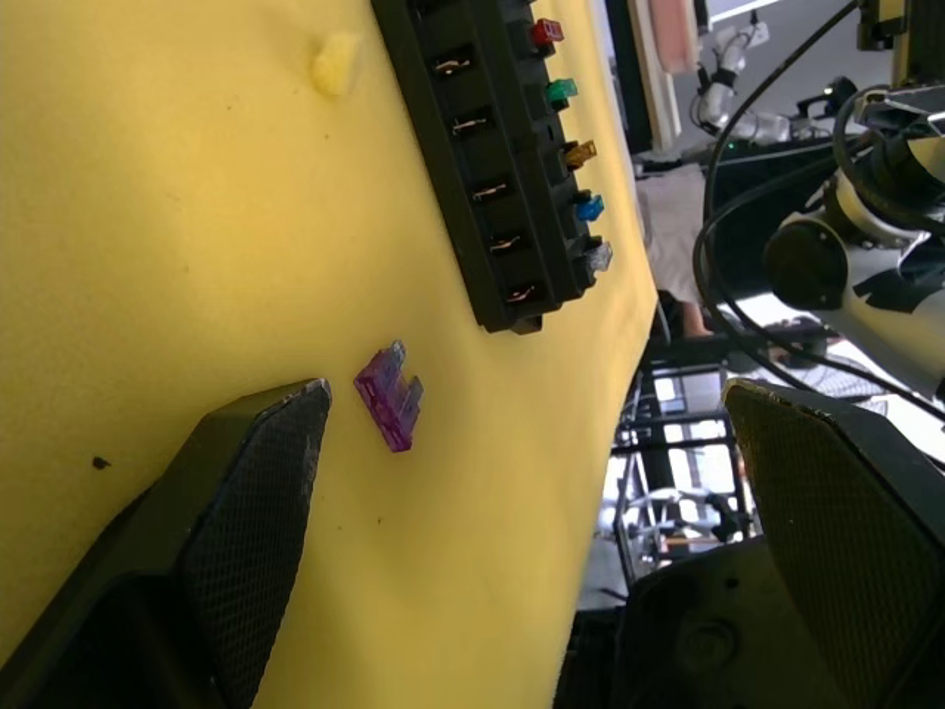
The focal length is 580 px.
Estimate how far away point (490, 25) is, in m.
0.151
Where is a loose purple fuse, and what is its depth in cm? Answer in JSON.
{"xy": [392, 398], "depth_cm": 11.8}
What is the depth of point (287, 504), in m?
0.079
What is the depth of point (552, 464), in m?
0.206
